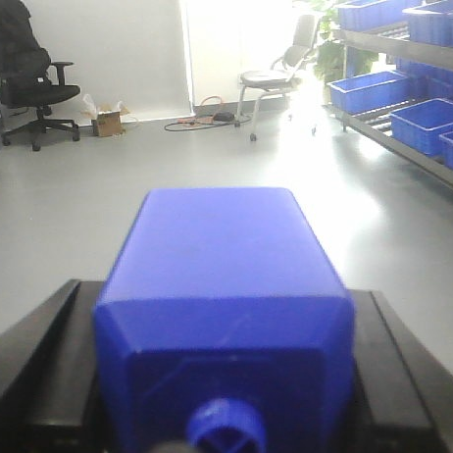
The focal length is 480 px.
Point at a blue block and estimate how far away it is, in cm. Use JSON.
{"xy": [222, 285], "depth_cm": 8.0}
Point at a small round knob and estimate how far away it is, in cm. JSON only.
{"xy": [227, 434], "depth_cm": 7.0}
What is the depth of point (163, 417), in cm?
7.3
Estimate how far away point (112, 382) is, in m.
0.076
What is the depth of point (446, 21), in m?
2.180
